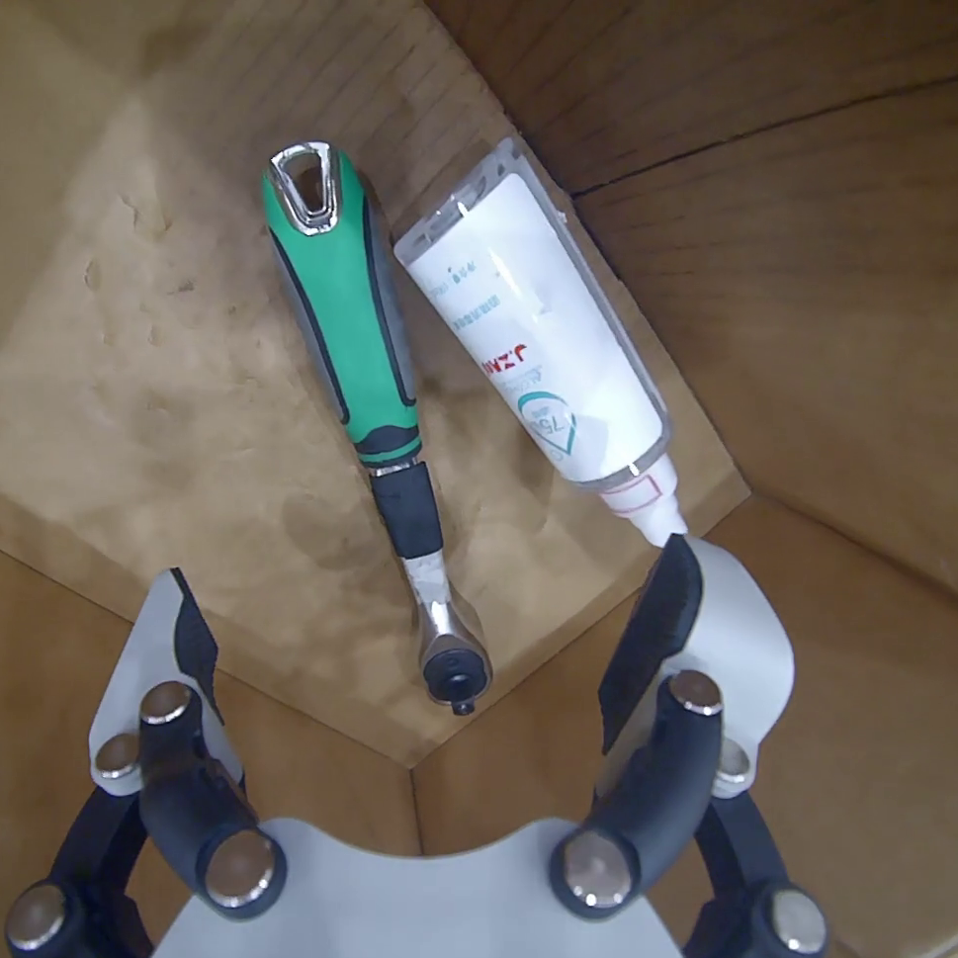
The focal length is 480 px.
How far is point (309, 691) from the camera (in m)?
0.221
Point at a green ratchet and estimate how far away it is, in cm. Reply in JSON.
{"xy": [347, 326], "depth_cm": 13.1}
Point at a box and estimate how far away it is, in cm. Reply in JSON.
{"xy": [859, 347], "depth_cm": 9.5}
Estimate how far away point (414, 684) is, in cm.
22.8
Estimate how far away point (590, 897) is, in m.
0.052
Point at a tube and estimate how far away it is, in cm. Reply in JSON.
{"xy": [534, 326], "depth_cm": 12.6}
